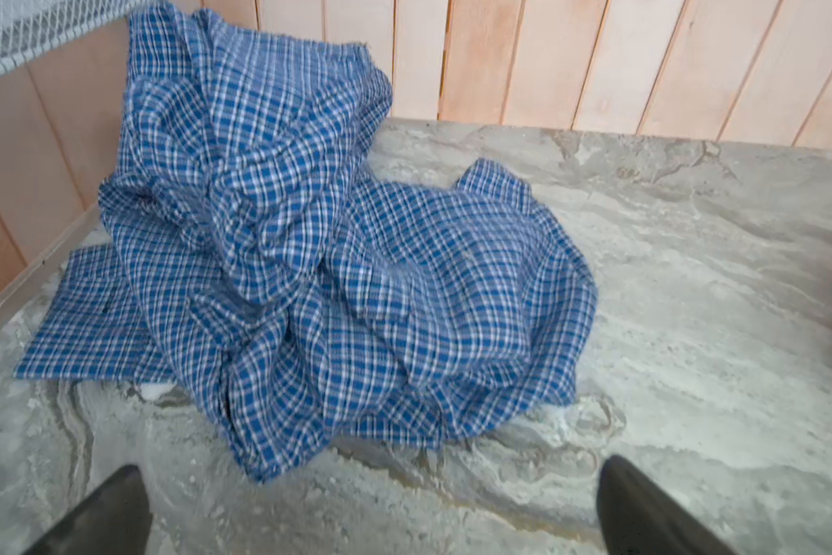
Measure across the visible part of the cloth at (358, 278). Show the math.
Actual size ~ 23.3 cm
Edge pixels: (99, 195), (580, 349)
Apparent size = sqrt((580 - 99)**2 + (349 - 195)**2) = 505 px
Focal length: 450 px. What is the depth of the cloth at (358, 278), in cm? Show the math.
Distance = focal length * actual size / apparent size = 450 * 23.3 / 505 = 20.8 cm
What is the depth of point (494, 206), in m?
0.253
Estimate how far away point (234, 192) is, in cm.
17.2
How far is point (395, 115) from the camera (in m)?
0.475
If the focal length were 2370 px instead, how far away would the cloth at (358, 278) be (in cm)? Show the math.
Distance = focal length * actual size / apparent size = 2370 * 23.3 / 505 = 109.3 cm
